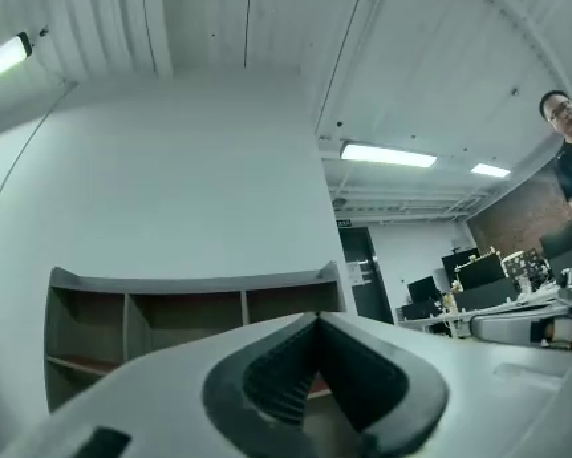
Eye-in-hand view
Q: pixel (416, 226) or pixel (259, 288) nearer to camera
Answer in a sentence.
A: Pretty sure it's pixel (259, 288).
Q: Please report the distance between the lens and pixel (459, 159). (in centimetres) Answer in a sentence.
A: Its depth is about 216 cm.
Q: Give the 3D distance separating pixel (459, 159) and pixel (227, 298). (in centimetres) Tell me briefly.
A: Around 332 cm.
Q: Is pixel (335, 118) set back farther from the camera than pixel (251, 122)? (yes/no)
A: yes
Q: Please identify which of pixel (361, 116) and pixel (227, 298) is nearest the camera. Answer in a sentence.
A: That would be pixel (227, 298).
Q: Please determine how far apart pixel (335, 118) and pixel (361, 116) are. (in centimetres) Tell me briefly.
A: Estimated: 26 cm.
